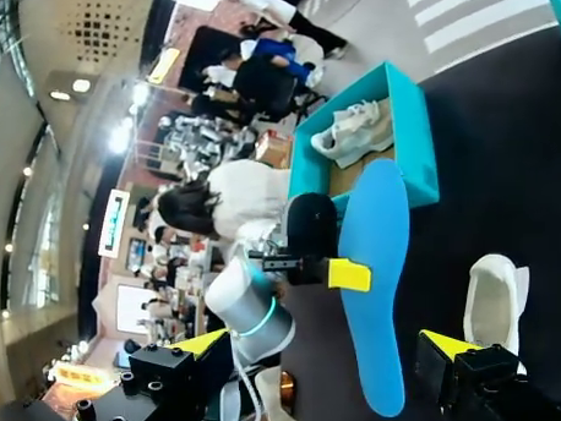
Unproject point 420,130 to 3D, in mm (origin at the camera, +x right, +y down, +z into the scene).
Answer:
(277, -173, 455)

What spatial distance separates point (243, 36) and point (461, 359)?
647.4 centimetres

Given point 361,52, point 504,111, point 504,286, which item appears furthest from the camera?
point 361,52

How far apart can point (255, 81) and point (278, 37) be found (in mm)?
3384

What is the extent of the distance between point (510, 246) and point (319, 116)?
1.876 ft

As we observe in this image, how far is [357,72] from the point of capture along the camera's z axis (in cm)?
220.4

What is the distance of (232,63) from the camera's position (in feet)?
7.923

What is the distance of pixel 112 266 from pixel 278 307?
646.0 centimetres

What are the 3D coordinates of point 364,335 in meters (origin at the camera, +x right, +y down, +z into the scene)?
(0.078, 0.120, 0.216)

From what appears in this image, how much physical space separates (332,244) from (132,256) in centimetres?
650.8

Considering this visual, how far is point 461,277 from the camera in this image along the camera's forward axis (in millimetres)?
357

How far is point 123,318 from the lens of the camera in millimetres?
4843

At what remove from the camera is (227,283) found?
0.435 metres

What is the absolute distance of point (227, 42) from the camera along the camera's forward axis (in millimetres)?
4901

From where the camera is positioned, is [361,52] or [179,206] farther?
[361,52]

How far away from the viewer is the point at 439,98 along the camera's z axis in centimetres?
47.6

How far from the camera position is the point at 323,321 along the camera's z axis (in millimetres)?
660

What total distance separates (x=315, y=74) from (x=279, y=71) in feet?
2.879

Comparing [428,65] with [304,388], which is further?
[428,65]

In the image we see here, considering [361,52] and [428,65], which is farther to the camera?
[361,52]

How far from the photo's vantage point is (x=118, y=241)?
18.162ft

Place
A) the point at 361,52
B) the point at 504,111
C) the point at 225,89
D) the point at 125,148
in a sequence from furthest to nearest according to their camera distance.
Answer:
the point at 125,148, the point at 225,89, the point at 361,52, the point at 504,111

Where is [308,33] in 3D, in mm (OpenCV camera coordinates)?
(209, -2016, 2417)
